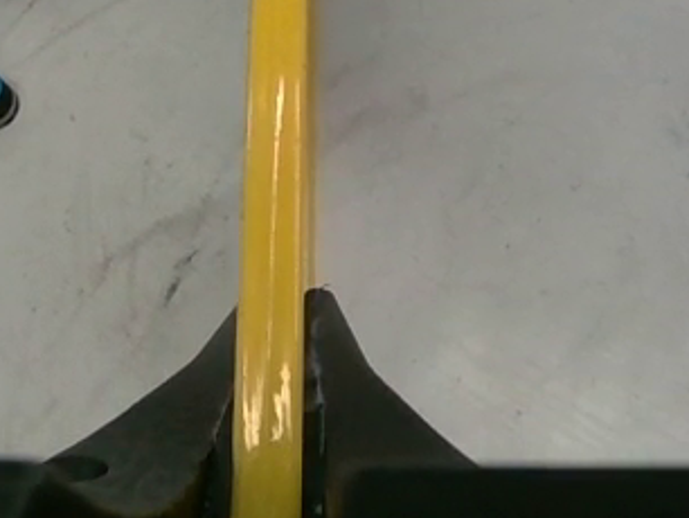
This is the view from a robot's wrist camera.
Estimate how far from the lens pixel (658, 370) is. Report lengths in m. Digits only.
0.347
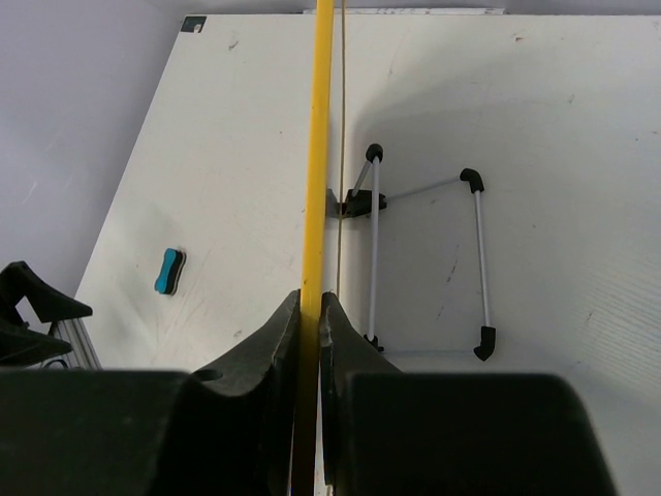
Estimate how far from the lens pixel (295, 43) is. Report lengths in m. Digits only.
0.571
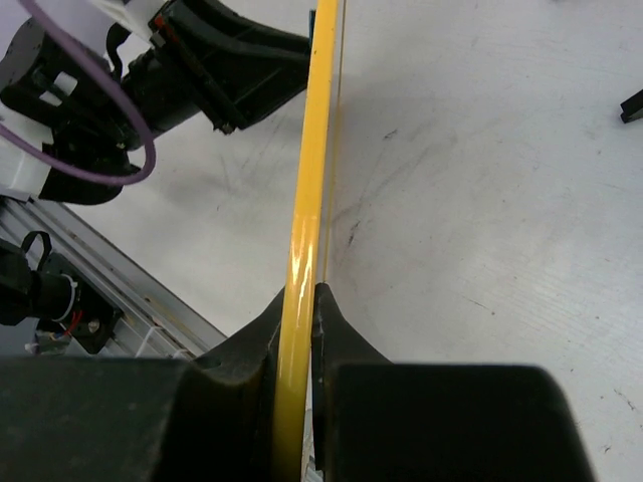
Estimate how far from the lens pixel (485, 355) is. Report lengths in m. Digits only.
0.320
